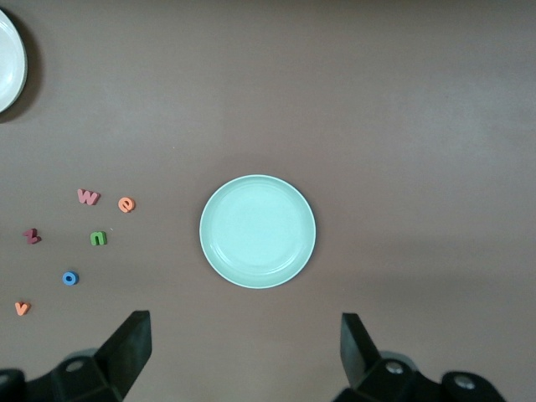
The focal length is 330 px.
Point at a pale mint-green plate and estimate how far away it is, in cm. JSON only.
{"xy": [257, 229], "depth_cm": 57.2}
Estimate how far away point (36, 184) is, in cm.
58.3
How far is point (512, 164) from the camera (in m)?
0.545
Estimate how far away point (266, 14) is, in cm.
53.2
